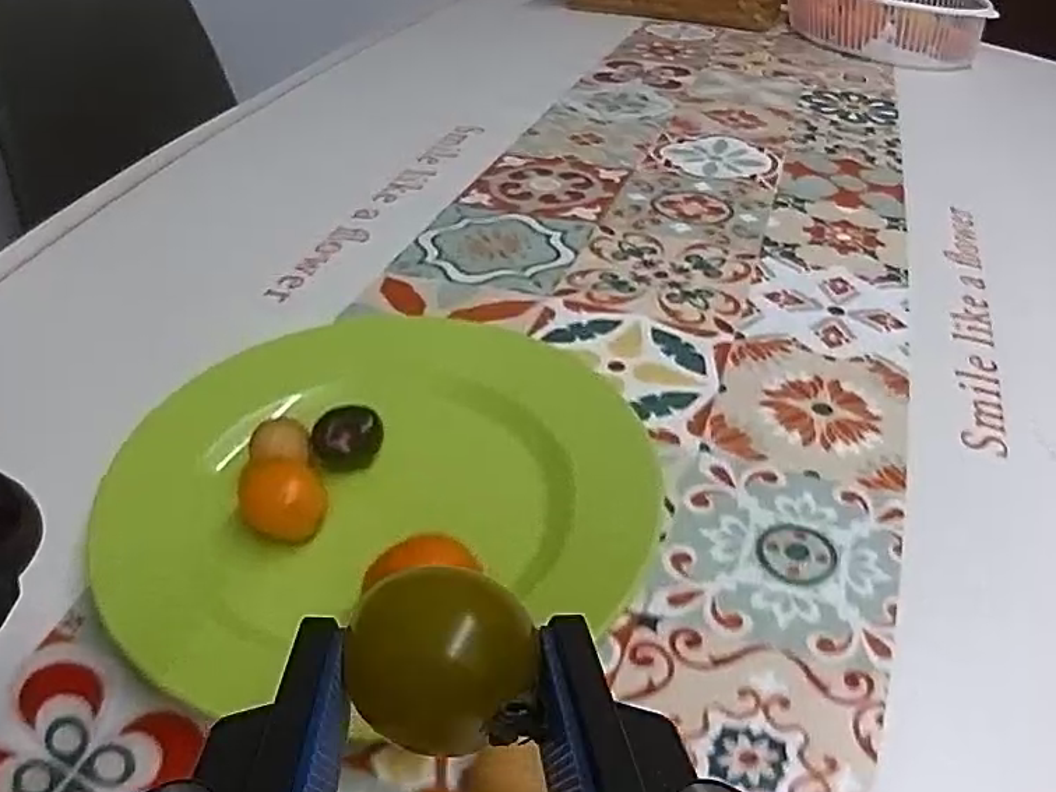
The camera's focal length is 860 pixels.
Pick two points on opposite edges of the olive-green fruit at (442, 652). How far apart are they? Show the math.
Physical span ≈ 2.7 cm
Edge pixels: (442, 565), (442, 759)
Span in pixels = 759 - 565 = 194 px
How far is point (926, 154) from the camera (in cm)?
59.5
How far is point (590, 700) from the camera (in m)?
0.096
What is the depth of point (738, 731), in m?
0.249
